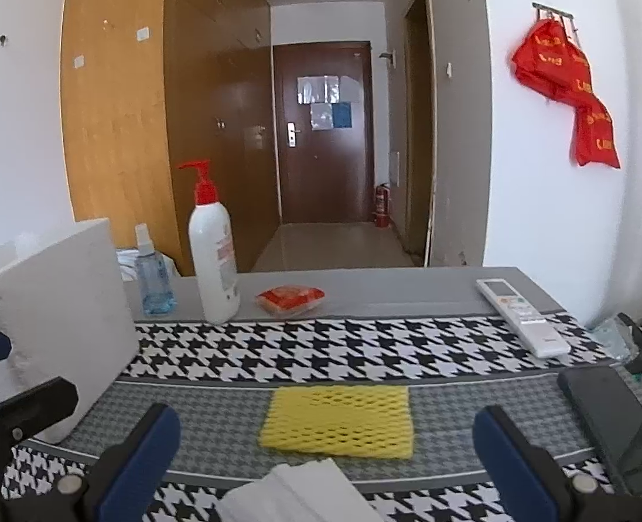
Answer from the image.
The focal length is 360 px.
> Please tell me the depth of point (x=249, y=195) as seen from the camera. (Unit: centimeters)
About 269.0 centimeters.
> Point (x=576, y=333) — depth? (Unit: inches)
Somewhere near 14.3 inches.
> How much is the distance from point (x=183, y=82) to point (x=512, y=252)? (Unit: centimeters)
That's roughly 162.2 centimeters.
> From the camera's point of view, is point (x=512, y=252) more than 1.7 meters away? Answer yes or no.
No
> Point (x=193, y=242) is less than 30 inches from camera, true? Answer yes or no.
Yes
